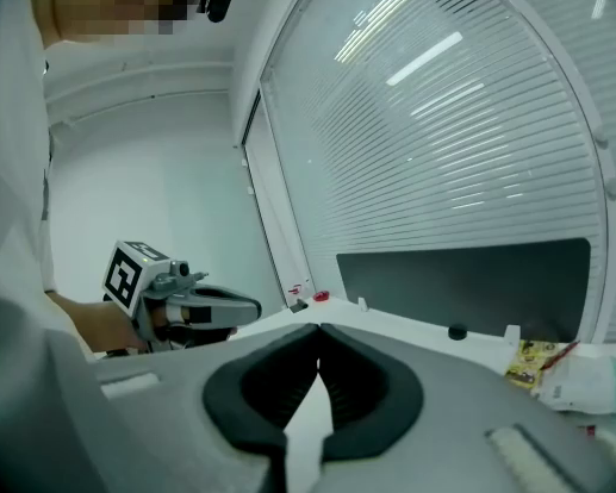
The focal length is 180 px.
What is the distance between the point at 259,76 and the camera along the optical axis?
1.023 metres

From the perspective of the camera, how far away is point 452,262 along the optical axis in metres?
0.375

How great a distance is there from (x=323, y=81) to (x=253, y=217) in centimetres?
156.1

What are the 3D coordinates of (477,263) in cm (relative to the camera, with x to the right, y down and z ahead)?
(38.8, 4.7, 31.9)

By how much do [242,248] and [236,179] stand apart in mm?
783

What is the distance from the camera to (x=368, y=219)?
2.054ft

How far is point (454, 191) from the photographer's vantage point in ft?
1.151

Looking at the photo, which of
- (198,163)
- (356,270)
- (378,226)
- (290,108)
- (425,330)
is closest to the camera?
(425,330)

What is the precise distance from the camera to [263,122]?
1.432m

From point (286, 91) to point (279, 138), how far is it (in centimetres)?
30.4

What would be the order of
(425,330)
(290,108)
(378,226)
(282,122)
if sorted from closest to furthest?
(425,330), (378,226), (290,108), (282,122)

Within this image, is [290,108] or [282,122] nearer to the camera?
[290,108]

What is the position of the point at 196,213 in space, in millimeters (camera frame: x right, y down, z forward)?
(-1166, -325, 1699)

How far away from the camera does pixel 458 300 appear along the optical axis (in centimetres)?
38.0

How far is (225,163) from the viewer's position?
184.3 centimetres

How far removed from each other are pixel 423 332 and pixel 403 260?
236 millimetres

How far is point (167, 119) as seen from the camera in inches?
60.17

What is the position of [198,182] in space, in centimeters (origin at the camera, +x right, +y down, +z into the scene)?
(-118.7, -66.6, 171.3)

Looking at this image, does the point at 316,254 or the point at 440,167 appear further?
the point at 316,254

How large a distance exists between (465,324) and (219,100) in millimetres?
3014

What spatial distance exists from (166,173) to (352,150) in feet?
6.482

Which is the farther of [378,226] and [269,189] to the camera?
[269,189]

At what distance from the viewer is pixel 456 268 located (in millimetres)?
366
